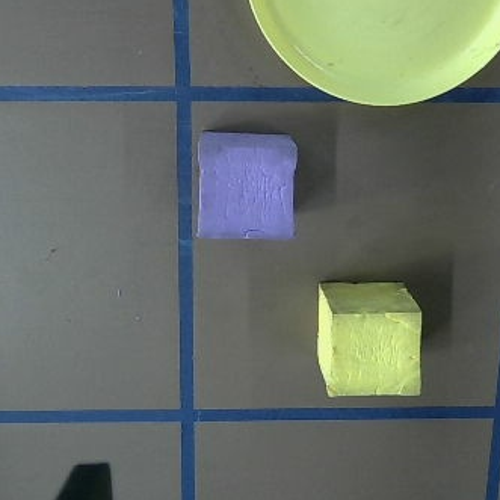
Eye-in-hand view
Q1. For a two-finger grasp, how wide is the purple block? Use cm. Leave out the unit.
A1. 5.6

